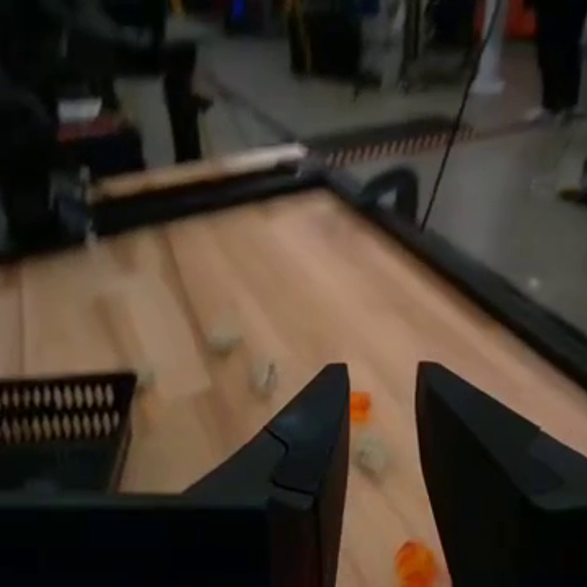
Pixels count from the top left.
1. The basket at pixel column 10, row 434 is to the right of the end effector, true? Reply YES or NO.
NO
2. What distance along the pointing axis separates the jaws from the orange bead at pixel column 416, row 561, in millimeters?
Estimated 128 millimeters.
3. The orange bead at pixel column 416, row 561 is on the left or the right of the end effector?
Right!
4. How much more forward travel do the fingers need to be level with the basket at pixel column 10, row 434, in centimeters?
Roughly 21.1 centimeters ahead of the tips.
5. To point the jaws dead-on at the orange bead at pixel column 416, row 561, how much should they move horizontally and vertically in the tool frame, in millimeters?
It's 37 millimeters right and 186 millimeters down in the gripper's frame.
